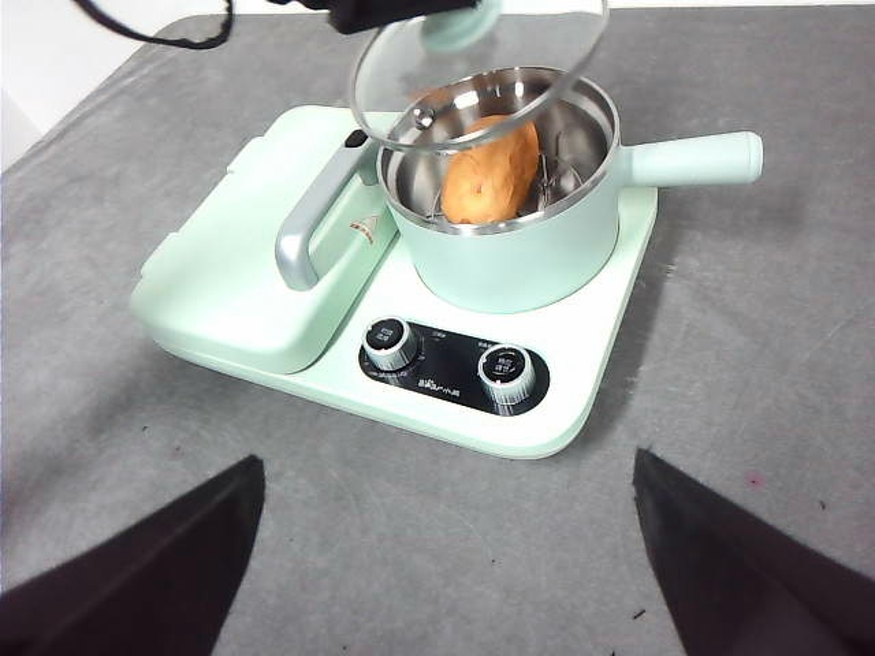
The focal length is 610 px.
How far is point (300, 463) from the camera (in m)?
0.447
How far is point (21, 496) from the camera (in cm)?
48.5
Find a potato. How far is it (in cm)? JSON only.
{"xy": [487, 181], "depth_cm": 38.8}
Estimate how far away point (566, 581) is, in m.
0.361
